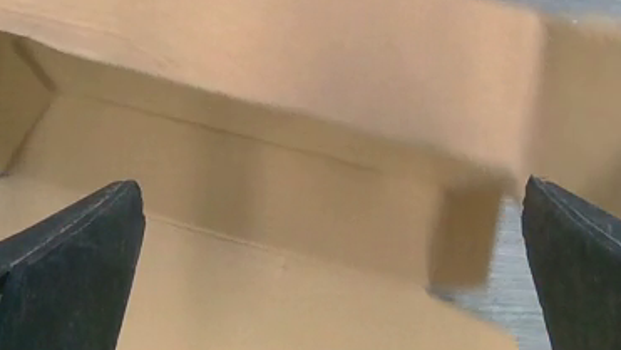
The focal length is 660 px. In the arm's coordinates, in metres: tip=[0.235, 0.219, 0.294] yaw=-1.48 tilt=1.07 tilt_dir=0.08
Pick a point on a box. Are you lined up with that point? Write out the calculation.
Box: at (86, 15)
Spot straight below the gripper: (320, 226)
Gap right in the picture ≈ -0.079 m
Gap up in the picture ≈ 0.062 m
Picture right, in the arm's axes = (cos(yaw), sin(yaw)) = (cos(-1.48), sin(-1.48)) = (0.091, -0.996)
Picture up, in the arm's axes = (-sin(yaw), cos(yaw)) = (0.996, 0.091)
Move = gap right · picture right + gap up · picture up = -0.079 · (0.091, -0.996) + 0.062 · (0.996, 0.091) = (0.055, 0.084) m
New position = tip + move = (0.235, 0.219) + (0.055, 0.084) = (0.290, 0.303) m
Distance to move = √(0.055² + 0.084²) = 0.100 m
Lined up (within 0.02 m)? 0.100 ≥ 0.02, so no
